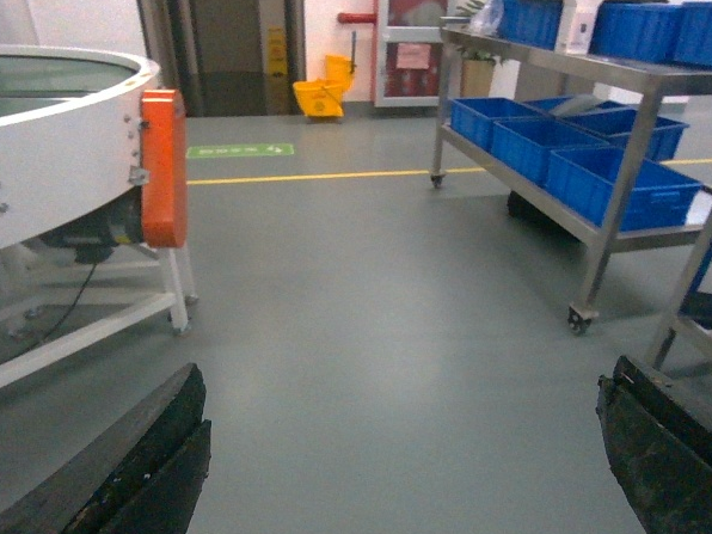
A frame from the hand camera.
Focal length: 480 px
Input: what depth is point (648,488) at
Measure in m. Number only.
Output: 0.09
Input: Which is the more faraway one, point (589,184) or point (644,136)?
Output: point (589,184)
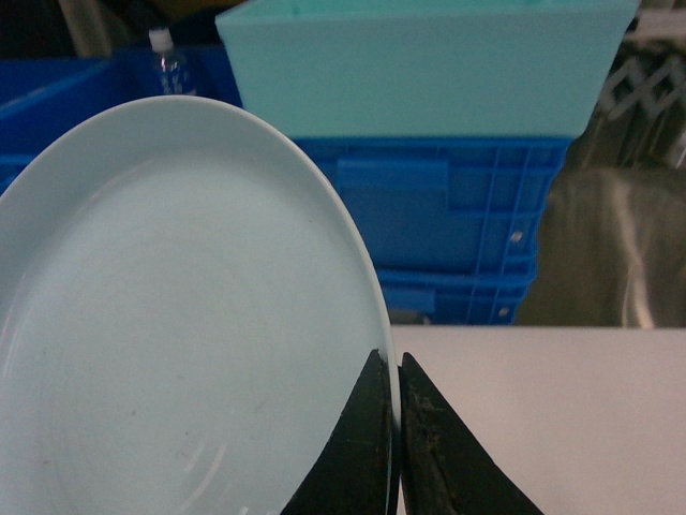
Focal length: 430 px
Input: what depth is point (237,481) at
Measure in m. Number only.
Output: 0.12
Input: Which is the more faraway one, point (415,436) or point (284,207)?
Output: point (284,207)
